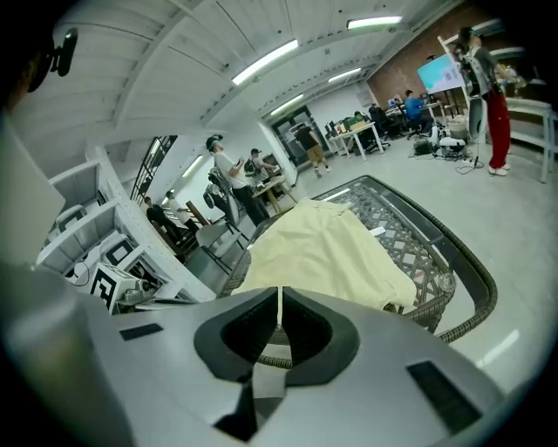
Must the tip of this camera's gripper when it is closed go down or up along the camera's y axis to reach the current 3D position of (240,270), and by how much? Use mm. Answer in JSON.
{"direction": "down", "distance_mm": 126}

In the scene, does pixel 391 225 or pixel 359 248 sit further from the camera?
pixel 391 225

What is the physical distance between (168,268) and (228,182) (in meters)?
1.29

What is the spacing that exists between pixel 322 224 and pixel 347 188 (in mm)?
275

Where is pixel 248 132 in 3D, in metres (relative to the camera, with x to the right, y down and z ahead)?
(-0.997, -2.750, 3.479)

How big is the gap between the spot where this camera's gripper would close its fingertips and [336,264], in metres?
0.18

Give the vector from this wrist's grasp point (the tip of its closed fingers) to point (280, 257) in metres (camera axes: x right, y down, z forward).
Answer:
(0.005, 0.045, 0.263)

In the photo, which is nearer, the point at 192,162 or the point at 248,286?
the point at 248,286

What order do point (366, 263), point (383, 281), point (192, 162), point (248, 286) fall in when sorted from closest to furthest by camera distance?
point (383, 281), point (366, 263), point (248, 286), point (192, 162)

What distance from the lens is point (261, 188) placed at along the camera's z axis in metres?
1.72

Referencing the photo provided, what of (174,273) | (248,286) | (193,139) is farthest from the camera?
(193,139)

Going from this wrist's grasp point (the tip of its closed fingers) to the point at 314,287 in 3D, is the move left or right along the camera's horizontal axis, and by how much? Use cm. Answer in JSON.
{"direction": "right", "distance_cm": 7.2}

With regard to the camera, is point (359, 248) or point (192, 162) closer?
point (359, 248)

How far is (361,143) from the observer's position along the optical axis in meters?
2.86

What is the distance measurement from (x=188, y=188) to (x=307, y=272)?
5.67 meters

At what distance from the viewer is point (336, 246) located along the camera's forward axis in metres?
0.28

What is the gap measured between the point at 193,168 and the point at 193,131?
210.2 cm

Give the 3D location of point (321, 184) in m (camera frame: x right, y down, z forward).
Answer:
(0.927, -0.881, 2.896)

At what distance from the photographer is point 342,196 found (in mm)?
512

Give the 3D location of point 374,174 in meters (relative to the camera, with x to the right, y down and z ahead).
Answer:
(1.610, -0.841, 1.918)

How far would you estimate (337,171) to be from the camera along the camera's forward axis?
304.8 cm

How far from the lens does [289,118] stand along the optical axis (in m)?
4.96

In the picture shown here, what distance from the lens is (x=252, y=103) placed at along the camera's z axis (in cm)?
305.3

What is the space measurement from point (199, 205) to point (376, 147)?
621.8cm

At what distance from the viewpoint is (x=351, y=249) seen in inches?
9.47

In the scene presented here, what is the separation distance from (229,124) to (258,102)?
43.88 inches

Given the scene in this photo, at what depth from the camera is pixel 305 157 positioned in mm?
5642
